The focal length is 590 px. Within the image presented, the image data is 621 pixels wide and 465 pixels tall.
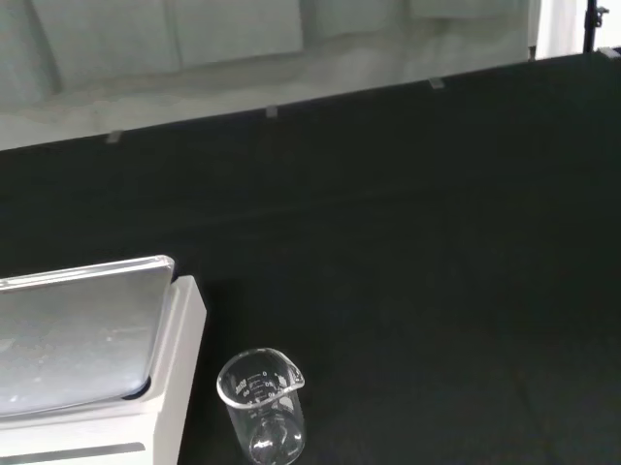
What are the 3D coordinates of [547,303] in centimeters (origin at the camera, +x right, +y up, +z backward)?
(20.9, -6.3, -53.4)

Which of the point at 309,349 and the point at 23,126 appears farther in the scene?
the point at 23,126

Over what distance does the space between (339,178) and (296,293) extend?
0.709 ft

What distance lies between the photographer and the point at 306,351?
0.527m

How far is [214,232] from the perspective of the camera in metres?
0.699

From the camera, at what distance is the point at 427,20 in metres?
1.213

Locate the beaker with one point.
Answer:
(262,407)

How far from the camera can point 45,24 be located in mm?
1096

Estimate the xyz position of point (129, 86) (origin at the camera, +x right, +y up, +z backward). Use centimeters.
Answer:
(-36.5, 29.3, -118.6)

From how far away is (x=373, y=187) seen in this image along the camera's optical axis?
2.389 feet

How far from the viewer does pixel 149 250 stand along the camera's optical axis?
686mm

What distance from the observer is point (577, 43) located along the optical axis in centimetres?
130.9

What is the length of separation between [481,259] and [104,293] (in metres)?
0.359

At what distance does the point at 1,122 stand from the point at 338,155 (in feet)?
2.529

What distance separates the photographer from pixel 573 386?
0.461 m

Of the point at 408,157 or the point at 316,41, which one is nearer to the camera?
the point at 408,157

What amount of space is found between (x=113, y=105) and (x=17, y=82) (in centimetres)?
17.4

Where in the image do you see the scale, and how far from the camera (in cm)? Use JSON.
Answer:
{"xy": [87, 357], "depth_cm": 45.5}

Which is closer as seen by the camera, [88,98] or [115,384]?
[115,384]
